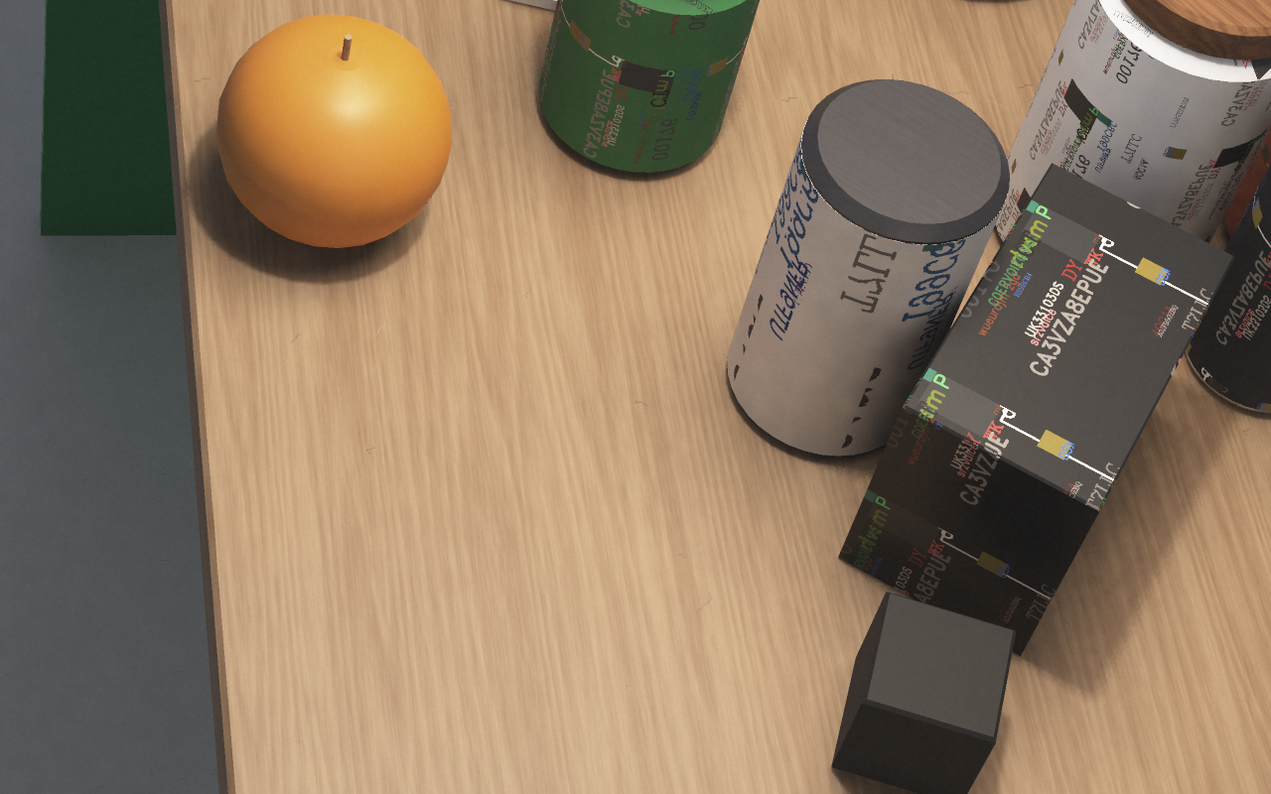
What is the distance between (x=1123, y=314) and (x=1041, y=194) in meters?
0.052

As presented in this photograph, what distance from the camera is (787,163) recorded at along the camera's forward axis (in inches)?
41.46

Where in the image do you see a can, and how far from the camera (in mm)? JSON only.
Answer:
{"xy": [865, 264], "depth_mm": 894}

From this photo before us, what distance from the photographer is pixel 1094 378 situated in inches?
35.68

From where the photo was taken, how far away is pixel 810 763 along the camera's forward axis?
0.907m

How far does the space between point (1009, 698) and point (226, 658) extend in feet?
0.814

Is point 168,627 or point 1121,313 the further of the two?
point 168,627

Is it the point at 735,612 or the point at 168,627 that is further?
the point at 168,627

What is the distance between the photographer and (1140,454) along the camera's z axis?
1003mm

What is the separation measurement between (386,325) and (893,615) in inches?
8.02

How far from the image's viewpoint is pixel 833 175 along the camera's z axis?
887 millimetres

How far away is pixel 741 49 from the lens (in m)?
1.004

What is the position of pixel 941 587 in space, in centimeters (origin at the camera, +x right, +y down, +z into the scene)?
(9.8, 6.1, 93.8)

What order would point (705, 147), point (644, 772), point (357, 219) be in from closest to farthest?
point (644, 772) → point (357, 219) → point (705, 147)

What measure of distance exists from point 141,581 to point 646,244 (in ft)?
3.218

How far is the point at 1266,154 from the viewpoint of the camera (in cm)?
103.2

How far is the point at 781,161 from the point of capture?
41.46 inches

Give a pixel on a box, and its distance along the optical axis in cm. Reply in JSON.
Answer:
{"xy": [1033, 405], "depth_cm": 89.6}

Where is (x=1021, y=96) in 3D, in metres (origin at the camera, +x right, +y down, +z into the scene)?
(0.144, -0.112, 1.094)
